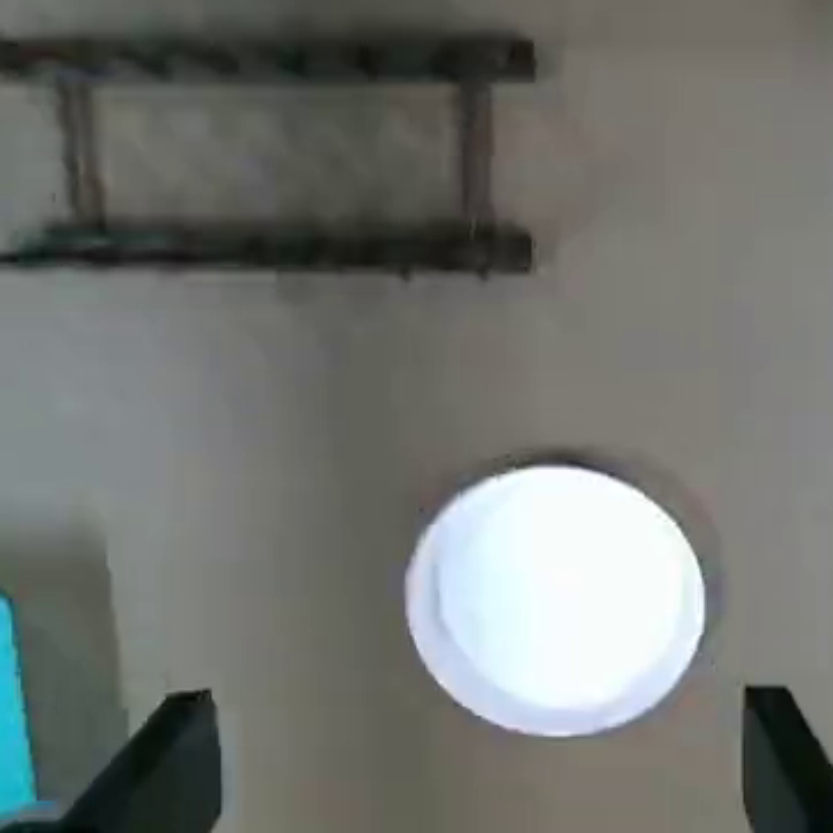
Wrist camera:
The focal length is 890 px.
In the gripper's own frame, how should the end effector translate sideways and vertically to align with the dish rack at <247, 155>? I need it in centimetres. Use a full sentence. To line the gripper up with the dish rack at <247, 155> in its own frame, it should move 16.4 cm left and 14.4 cm up.
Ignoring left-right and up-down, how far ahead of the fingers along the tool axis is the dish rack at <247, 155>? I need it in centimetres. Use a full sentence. The gripper's remaining advance to be level with the dish rack at <247, 155> is 38.9 cm.
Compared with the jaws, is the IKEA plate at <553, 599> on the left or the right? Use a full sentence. Relative to the end effector, the IKEA plate at <553, 599> falls on the right.
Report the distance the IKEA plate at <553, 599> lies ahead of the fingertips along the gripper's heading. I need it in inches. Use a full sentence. The fingertips would draw level with the IKEA plate at <553, 599> after a forward move of 16.2 in.
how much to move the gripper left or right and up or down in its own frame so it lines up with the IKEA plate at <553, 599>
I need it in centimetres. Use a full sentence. The in-plane displacement from the gripper axis to the IKEA plate at <553, 599> amounts to 1.8 cm right and 13.5 cm down.
